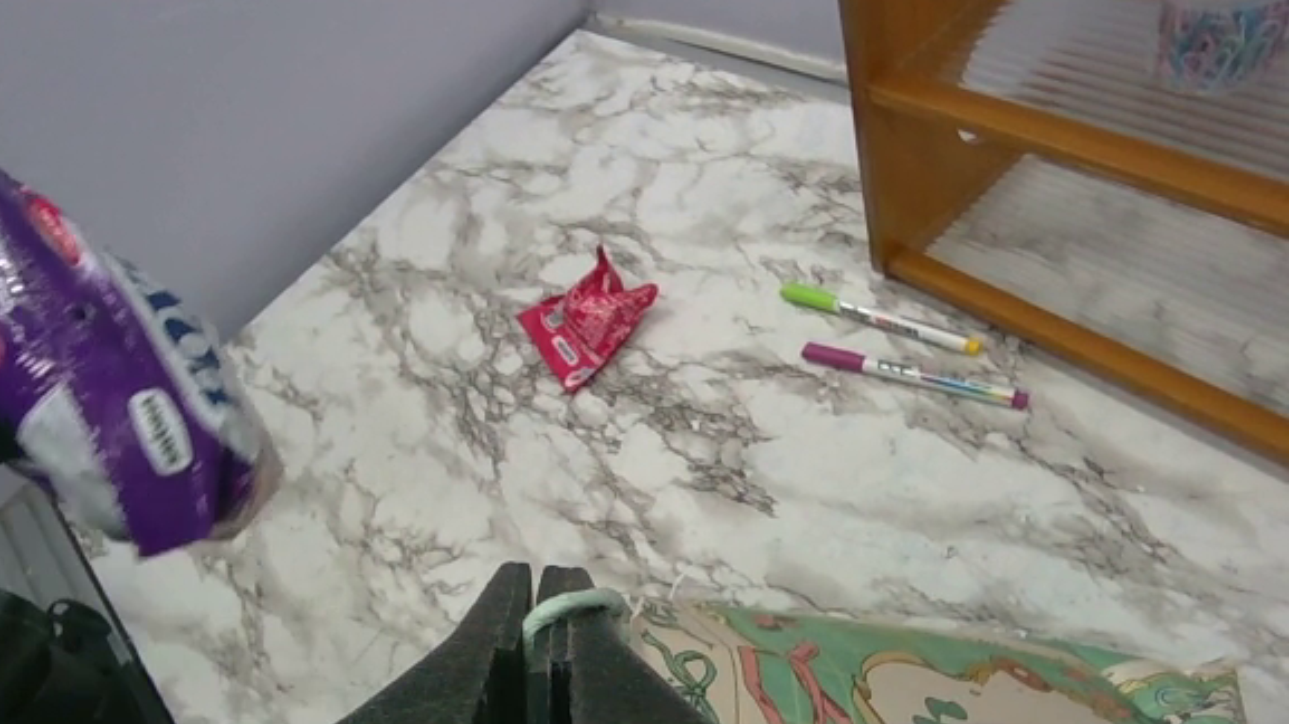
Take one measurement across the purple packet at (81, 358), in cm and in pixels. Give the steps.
Actual size ≈ 5.7 cm
Edges: (18, 436), (146, 279)
Size in pixels = √((146 − 18)² + (436 − 279)²) = 203 px
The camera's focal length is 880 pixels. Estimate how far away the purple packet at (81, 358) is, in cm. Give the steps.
Depth = focal length × actual size / size in pixels = 880 × 5.7 / 203 = 24.7 cm
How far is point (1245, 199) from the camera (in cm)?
36.0
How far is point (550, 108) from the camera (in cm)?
86.0
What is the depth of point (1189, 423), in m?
0.479
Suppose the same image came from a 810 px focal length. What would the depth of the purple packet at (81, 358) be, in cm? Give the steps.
Depth = focal length × actual size / size in pixels = 810 × 5.7 / 203 = 22.7 cm
